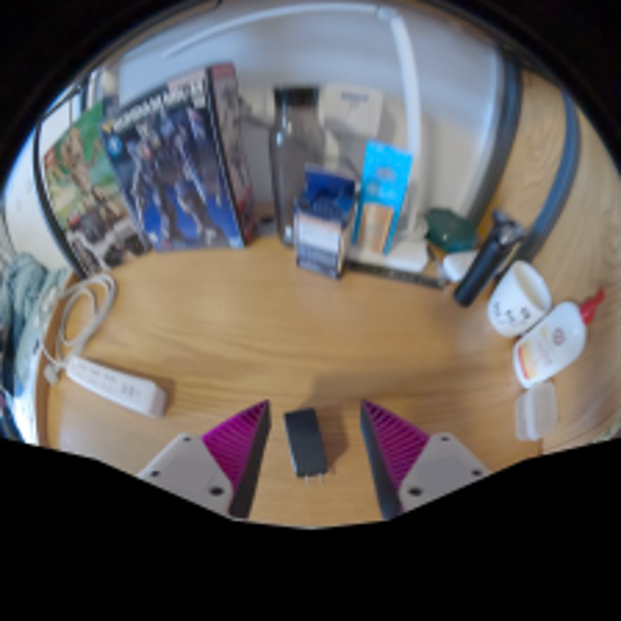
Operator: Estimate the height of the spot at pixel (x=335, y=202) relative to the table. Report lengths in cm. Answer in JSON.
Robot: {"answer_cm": 11.4}
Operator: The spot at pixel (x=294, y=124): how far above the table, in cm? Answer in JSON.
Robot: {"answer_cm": 19.9}
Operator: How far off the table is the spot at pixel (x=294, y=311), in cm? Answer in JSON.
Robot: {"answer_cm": 0.0}
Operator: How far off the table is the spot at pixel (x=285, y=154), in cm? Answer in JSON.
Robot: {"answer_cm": 16.0}
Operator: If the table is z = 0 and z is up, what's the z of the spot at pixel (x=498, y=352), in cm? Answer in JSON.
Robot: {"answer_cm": 0.0}
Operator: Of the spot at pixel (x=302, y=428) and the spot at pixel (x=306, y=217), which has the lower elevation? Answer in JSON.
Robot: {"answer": "spot at pixel (x=302, y=428)"}
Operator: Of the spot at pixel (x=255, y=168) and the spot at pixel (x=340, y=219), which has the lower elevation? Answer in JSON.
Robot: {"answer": "spot at pixel (x=255, y=168)"}
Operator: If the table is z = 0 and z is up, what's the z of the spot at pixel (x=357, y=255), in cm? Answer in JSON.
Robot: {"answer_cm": 1.7}
